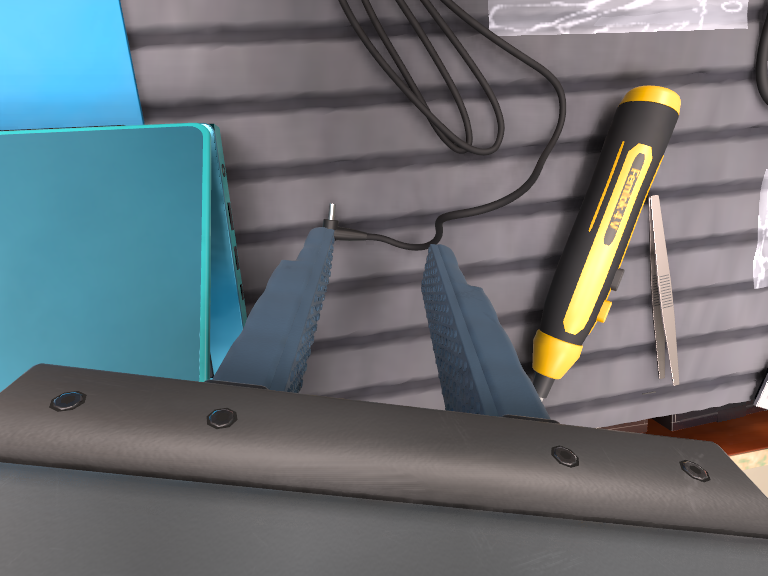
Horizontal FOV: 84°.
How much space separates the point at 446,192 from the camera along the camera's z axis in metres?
0.266

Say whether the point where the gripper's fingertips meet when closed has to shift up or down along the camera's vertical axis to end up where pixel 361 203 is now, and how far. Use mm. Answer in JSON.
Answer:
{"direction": "up", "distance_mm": 37}

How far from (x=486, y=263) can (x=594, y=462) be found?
214 mm

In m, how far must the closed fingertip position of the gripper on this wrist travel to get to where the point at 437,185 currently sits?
0.083

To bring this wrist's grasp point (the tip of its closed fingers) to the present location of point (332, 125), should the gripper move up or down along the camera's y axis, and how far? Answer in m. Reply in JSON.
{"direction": "up", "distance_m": 0.080}

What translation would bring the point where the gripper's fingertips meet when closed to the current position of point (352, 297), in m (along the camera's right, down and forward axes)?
(-0.017, 0.020, 0.062)

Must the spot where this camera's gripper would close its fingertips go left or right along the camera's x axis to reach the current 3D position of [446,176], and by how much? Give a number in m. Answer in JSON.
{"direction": "right", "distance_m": 0.041}

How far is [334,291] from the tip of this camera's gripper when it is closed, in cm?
7.0

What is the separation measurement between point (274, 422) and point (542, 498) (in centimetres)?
4.4

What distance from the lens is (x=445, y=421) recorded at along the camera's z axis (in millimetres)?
77

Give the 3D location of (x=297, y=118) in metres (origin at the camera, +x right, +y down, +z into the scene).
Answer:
(-0.049, -0.097, 0.245)

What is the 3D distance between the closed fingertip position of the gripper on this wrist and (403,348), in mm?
92

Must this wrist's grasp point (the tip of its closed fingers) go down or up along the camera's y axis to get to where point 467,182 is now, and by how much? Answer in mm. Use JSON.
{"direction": "up", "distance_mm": 52}

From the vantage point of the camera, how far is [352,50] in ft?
0.795

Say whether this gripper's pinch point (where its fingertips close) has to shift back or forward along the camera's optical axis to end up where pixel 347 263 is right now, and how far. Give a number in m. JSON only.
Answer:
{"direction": "forward", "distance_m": 0.057}

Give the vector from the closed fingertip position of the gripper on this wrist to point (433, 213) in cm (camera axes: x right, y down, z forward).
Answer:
(3.4, -3.3, 6.2)

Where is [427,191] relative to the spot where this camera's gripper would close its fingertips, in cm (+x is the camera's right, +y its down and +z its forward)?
(2.9, -4.6, 5.6)

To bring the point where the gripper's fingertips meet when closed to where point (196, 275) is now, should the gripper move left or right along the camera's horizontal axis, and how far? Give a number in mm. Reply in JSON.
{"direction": "left", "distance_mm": 75}

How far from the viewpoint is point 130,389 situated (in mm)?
72

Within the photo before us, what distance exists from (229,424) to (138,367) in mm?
114
